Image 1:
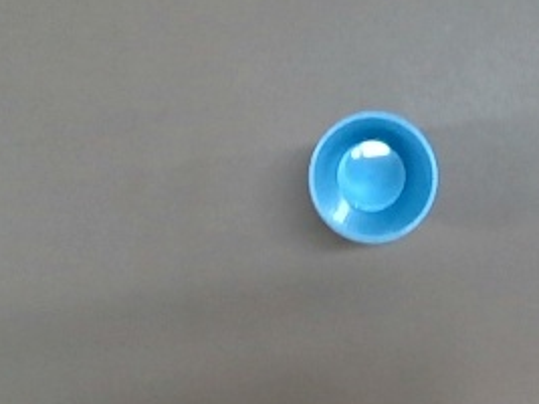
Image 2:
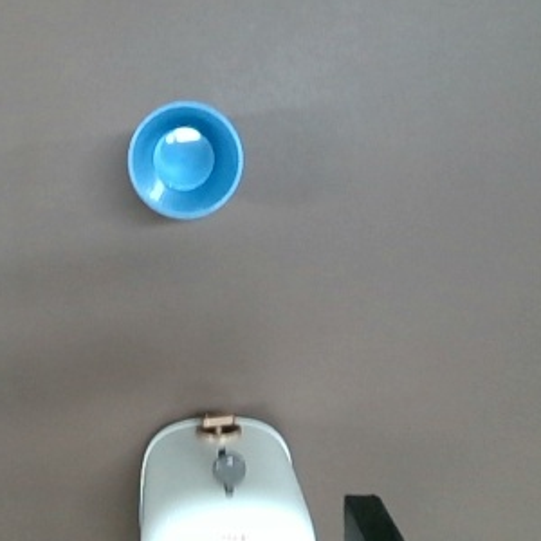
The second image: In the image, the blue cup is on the left.
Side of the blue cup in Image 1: right.
